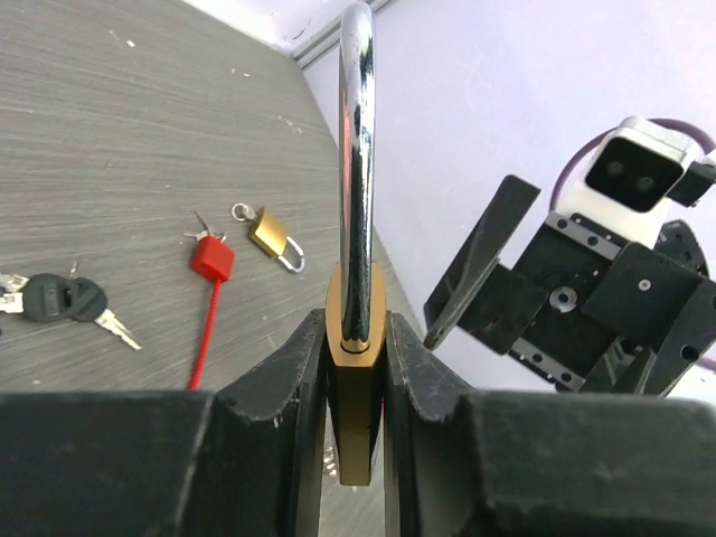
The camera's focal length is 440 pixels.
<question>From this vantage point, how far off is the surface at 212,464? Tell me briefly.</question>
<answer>The distance between the lens and the surface at 212,464 is 4.2 centimeters.</answer>
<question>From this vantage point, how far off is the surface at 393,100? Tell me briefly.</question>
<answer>The distance between the lens and the surface at 393,100 is 77.9 centimeters.</answer>
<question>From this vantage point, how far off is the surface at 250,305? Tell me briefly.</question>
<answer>The distance between the lens and the surface at 250,305 is 42.4 centimeters.</answer>
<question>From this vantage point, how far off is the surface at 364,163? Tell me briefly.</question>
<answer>The distance between the lens and the surface at 364,163 is 8.6 centimeters.</answer>
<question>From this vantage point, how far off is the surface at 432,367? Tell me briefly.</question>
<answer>The distance between the lens and the surface at 432,367 is 9.5 centimeters.</answer>
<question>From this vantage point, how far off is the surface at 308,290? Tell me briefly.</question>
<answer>The distance between the lens and the surface at 308,290 is 51.9 centimeters.</answer>
